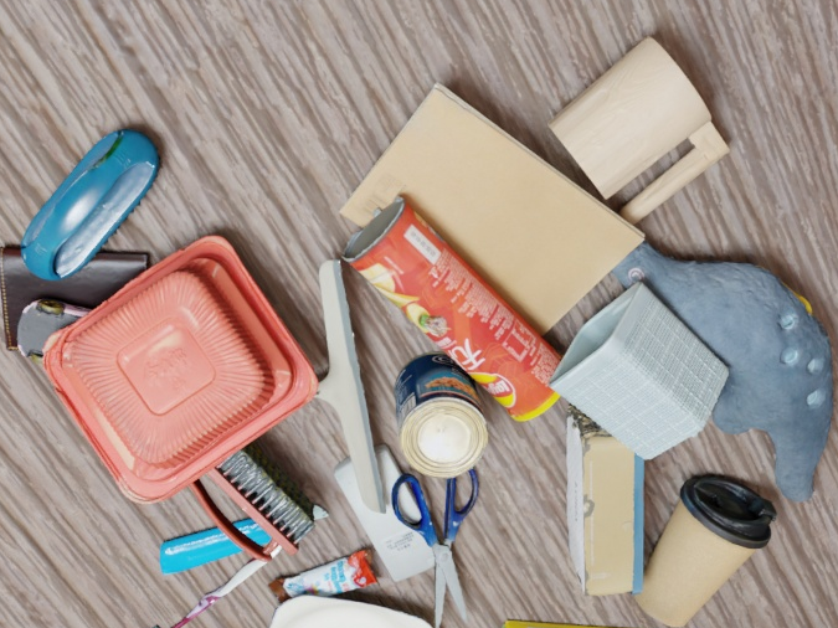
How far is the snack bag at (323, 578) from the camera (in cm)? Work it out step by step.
Opposite edges: (276, 597), (372, 565)
True size across the line of sight ≈ 9.7 cm
Size in the image = √((372 − 276)² + (597 − 565)²) = 101 px
Focal length ≈ 1140 px
Depth = focal length × true size ÷ size in the image = 1140 × 9.7 ÷ 101 = 109.5 cm
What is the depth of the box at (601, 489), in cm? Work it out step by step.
Opposite edges: (590, 419), (589, 595)
True size across the line of sight ≈ 16.1 cm
Size in the image = √((590 − 589)² + (595 − 419)²) = 176 px
Depth = focal length × true size ÷ size in the image = 1140 × 16.1 ÷ 176 = 104.3 cm
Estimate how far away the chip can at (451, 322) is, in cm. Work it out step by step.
Opposite edges: (368, 222), (551, 406)
True size across the line of sight ≈ 21.9 cm
Size in the image = √((551 − 368)² + (406 − 222)²) = 260 px
Depth = focal length × true size ÷ size in the image = 1140 × 21.9 ÷ 260 = 96.0 cm
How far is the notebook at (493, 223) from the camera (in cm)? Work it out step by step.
Opposite edges: (391, 141), (592, 290)
True size across the line of sight ≈ 20.7 cm
Size in the image = √((592 − 391)² + (290 − 141)²) = 250 px
Depth = focal length × true size ÷ size in the image = 1140 × 20.7 ÷ 250 = 94.4 cm
